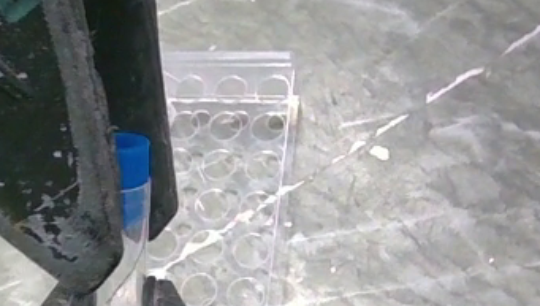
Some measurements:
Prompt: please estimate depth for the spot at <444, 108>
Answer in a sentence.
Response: From where the picture was taken, the spot at <444, 108> is about 33.7 centimeters away.

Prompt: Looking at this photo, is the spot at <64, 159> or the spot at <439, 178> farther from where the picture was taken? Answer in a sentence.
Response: As for the spot at <64, 159> and the spot at <439, 178>, the farther away is the spot at <439, 178>.

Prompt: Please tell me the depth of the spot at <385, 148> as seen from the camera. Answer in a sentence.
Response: The distance from the camera to the spot at <385, 148> is 33.0 centimeters.

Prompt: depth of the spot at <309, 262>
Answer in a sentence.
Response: The camera sees the spot at <309, 262> at a depth of 30.7 centimeters.

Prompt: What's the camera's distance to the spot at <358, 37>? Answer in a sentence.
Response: The picture puts the spot at <358, 37> at a depth of 36.1 centimeters.

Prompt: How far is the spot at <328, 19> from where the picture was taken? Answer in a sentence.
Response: The distance between the lens and the spot at <328, 19> is 36.9 centimeters.

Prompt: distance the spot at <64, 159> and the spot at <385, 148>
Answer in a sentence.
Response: The spot at <64, 159> and the spot at <385, 148> are 23.4 centimeters apart.

